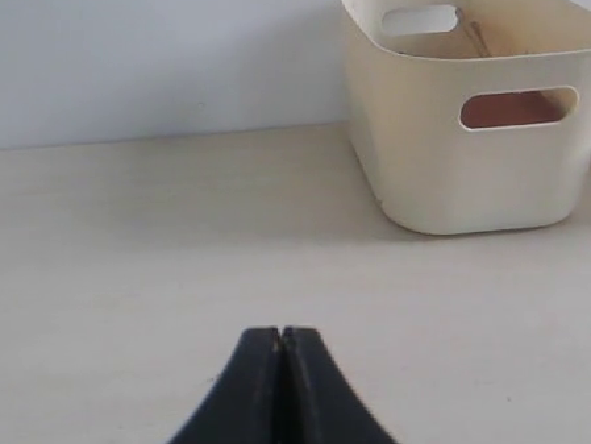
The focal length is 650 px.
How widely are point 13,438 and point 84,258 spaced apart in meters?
0.167

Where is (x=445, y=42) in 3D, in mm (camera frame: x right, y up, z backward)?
(153, 183, -663)

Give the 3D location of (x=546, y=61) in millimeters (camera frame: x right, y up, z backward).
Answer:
(161, 103, -419)

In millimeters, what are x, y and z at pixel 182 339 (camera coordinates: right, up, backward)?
(-72, -74, -411)

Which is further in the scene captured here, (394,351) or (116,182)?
(116,182)

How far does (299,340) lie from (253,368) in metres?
0.014

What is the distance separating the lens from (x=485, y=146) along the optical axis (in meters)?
0.454

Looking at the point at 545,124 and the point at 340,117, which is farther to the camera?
the point at 340,117

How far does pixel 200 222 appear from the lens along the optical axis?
0.533 metres

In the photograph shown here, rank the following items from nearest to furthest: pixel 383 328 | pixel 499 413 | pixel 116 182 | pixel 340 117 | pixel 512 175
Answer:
pixel 499 413 < pixel 383 328 < pixel 512 175 < pixel 116 182 < pixel 340 117

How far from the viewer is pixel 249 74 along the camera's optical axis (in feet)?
2.157

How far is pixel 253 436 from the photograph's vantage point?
0.080m

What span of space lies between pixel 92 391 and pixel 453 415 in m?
0.202

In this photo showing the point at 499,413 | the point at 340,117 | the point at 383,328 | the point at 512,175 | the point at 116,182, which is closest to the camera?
the point at 499,413

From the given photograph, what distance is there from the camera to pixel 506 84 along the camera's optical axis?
1.398 feet

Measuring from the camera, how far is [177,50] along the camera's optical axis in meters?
0.635

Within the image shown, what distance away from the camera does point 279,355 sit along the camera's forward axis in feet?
0.338

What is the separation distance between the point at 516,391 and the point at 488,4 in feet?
1.356

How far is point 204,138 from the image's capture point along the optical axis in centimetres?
67.4

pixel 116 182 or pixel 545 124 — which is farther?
pixel 116 182

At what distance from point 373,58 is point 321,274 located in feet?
0.531

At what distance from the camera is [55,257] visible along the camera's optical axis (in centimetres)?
49.6

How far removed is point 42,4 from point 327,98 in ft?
0.954
